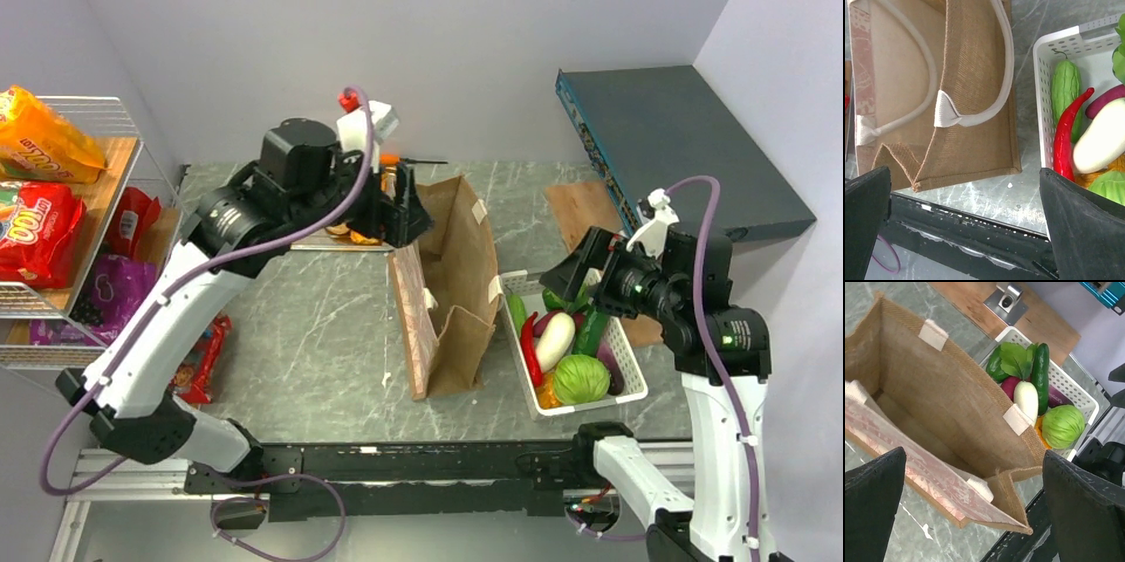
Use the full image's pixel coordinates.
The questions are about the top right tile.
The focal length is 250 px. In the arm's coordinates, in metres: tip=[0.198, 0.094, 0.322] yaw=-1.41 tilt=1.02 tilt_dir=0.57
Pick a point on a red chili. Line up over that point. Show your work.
Red chili: at (1069, 136)
Where the gripper would land: (1065, 155)
Error right in the picture ≈ 0.004 m
Error up in the picture ≈ 0.028 m
Picture right, in the arm's axes = (cos(yaw), sin(yaw)) = (cos(-1.41), sin(-1.41)) = (0.160, -0.987)
Picture up, in the arm's axes = (-sin(yaw), cos(yaw)) = (0.987, 0.160)
Move = error right · picture right + error up · picture up = 0.004 · (0.160, -0.987) + 0.028 · (0.987, 0.160) = (0.028, 0.001) m
New position = tip + move = (0.198, 0.094) + (0.028, 0.001) = (0.226, 0.095) m
Length of the move = √(0.028² + 0.001²) = 0.028 m
Lined up to begin with (within 0.02 m)? 0.028 ≥ 0.02, so no
